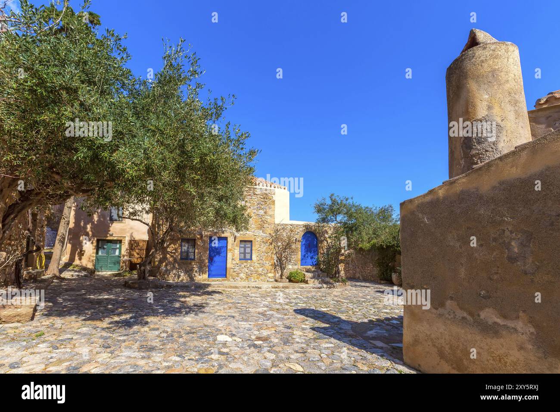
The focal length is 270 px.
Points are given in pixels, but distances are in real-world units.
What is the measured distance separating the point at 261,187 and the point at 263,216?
1.89m

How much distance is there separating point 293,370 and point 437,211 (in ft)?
12.1

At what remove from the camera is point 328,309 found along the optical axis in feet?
32.9

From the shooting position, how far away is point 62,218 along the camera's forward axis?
1594cm

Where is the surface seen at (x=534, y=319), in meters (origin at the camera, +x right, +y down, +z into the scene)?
(3.09, 1.37, 3.30)

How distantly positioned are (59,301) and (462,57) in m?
13.1

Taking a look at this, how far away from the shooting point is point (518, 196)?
355 cm

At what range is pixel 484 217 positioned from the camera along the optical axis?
396 centimetres

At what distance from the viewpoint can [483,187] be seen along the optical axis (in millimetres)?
3994

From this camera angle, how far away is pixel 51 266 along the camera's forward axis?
14.7 meters

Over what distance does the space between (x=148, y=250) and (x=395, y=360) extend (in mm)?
17703

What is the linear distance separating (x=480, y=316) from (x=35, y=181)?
924 centimetres

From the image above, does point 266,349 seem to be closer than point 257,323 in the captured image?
Yes

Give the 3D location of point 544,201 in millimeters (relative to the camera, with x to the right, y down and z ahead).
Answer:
(3196, -49, 3291)

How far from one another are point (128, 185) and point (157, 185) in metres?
0.64

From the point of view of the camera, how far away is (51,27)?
5.86 m

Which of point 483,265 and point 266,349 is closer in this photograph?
point 483,265

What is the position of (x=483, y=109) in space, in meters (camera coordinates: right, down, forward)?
(3.39, -1.61, 4.55)

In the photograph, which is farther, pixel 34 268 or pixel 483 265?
pixel 34 268

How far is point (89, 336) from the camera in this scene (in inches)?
234

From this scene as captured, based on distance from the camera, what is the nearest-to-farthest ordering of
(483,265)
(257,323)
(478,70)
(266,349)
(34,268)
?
1. (483,265)
2. (478,70)
3. (266,349)
4. (257,323)
5. (34,268)

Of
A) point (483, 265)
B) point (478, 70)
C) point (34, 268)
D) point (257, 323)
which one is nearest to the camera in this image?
point (483, 265)
